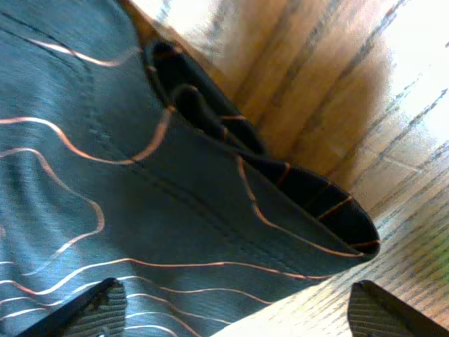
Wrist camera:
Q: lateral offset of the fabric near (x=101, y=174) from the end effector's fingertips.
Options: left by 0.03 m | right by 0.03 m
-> left by 0.03 m
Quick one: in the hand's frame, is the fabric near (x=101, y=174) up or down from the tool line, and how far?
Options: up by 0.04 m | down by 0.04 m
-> up by 0.04 m
